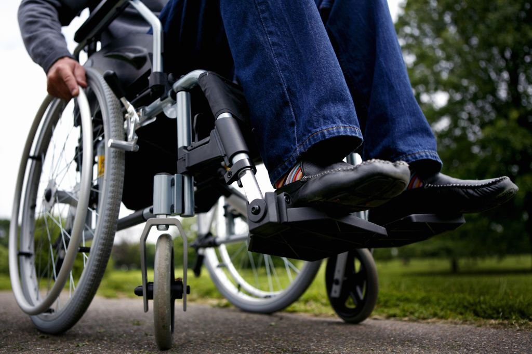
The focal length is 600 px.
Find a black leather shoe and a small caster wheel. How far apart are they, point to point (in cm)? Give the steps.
Black leather shoe: at (447, 198), depth ≈ 117.2 cm
Small caster wheel: at (163, 292), depth ≈ 110.4 cm
Gap in the image plane ≈ 57.0 cm
Depth gap = 117.2 − 110.4 = 6.8 cm
Distance = √(gap in the image plane² + depth gap²) = √(57.0² + 6.8²) = 57.4 cm
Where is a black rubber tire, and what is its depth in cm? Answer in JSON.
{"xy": [103, 206], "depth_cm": 124.1}
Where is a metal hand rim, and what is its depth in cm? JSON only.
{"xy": [78, 217], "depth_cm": 124.6}
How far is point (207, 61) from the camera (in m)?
1.39
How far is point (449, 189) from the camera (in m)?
1.17
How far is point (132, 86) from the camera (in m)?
1.45
